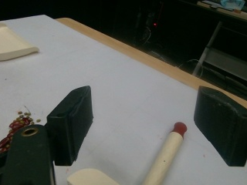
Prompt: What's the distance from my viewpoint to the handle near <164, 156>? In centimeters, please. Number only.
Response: 23.4

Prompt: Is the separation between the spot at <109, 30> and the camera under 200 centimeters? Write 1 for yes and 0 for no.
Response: 1

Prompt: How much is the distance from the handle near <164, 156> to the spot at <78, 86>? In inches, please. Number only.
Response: 8.2

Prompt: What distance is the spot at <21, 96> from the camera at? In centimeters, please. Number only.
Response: 29.7

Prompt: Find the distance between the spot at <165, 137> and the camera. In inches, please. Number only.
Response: 10.8

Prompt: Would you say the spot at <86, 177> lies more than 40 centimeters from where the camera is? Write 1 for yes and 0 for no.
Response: 0

